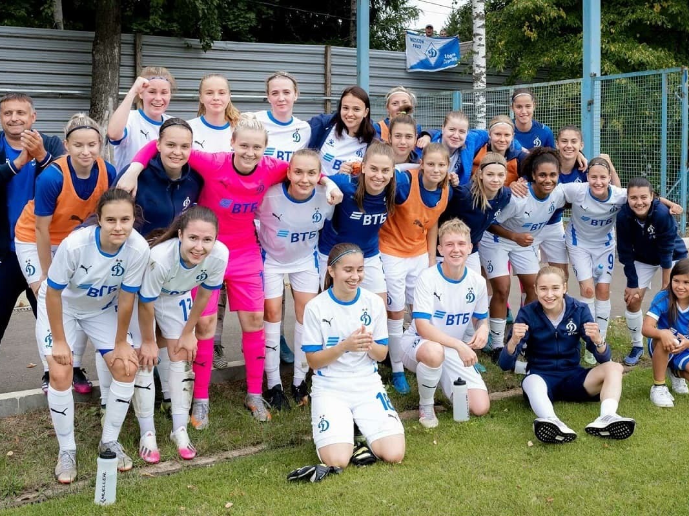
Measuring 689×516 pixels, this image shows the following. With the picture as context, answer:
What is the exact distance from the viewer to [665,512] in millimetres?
3393

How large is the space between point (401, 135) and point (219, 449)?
2.61m

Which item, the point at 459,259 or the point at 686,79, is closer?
the point at 459,259

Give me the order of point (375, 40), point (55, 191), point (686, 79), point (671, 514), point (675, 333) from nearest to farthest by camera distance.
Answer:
point (671, 514) < point (55, 191) < point (675, 333) < point (686, 79) < point (375, 40)

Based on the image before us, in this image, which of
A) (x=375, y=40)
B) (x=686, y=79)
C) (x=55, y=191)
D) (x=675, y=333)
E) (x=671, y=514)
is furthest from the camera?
(x=375, y=40)

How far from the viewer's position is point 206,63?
14.3 meters

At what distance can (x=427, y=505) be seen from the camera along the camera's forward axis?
138 inches

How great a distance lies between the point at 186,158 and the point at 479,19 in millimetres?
10546

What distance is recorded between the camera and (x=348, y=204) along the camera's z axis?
5.08m

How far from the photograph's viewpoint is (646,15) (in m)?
15.1

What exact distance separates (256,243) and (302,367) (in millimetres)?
956

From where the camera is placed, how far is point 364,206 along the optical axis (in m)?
5.08

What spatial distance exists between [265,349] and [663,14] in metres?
14.0

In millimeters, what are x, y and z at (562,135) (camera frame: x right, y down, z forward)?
(1869, -1048, 6203)

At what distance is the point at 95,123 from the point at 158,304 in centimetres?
120

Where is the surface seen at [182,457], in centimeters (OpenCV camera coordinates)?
(-95, 118, 422)

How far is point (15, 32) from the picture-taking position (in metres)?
12.4

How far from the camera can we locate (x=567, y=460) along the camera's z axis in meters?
4.00

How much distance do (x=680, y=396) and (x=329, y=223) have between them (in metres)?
2.75

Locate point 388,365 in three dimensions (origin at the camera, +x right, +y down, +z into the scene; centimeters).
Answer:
(36, 88, 593)

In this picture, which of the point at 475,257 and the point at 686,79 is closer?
the point at 475,257

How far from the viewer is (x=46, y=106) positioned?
1287 centimetres

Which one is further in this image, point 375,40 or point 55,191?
point 375,40
